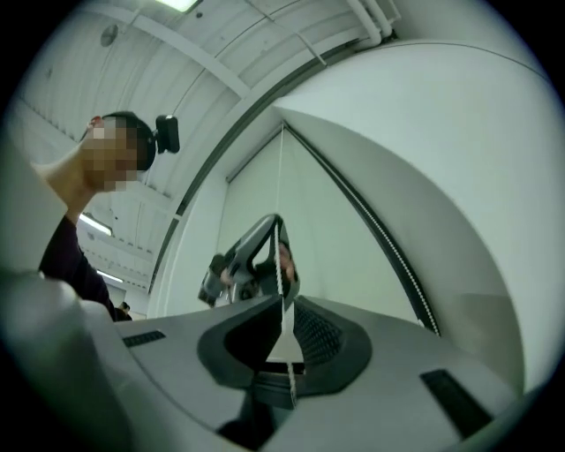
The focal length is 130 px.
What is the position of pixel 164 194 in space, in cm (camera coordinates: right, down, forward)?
(-184.3, -50.2, 161.1)

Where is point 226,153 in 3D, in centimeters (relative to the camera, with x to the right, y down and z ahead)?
(-56.7, -72.4, 114.3)

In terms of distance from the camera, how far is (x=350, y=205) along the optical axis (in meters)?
0.366

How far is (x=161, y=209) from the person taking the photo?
160.8 centimetres

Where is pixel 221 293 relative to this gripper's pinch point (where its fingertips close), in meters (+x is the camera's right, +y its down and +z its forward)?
(-0.082, 0.040, 0.058)

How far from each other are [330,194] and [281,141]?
74.2cm

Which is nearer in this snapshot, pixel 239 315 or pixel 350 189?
pixel 239 315

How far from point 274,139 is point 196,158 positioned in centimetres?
89.5

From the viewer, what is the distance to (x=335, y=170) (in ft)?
1.488

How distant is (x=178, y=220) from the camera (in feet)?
6.154

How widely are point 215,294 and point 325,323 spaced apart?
0.160m

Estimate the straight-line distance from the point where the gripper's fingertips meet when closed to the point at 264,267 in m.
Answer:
0.094

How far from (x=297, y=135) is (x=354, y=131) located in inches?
30.74

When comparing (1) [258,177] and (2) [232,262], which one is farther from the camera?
(1) [258,177]

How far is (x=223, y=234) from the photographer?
2.754 feet

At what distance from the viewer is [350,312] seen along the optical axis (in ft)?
0.219

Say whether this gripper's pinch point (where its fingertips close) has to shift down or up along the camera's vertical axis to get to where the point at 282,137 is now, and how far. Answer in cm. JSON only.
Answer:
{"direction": "up", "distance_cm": 76.7}

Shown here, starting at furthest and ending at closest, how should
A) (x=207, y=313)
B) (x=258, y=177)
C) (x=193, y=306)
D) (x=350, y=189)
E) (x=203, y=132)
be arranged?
1. (x=203, y=132)
2. (x=258, y=177)
3. (x=193, y=306)
4. (x=350, y=189)
5. (x=207, y=313)

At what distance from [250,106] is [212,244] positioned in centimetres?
120.0

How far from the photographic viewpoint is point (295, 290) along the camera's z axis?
16.6 cm

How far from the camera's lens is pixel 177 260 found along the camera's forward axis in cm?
57.6

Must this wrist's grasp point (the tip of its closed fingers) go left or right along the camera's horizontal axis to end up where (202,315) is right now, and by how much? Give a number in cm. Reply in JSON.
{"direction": "left", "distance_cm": 3.9}

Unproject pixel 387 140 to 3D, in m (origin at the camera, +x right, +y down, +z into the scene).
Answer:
(0.115, -0.097, 0.112)

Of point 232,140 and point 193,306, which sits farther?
point 232,140

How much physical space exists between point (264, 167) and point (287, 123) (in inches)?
19.50

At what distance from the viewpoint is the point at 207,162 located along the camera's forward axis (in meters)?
1.363

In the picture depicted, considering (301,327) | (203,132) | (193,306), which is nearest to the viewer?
(301,327)
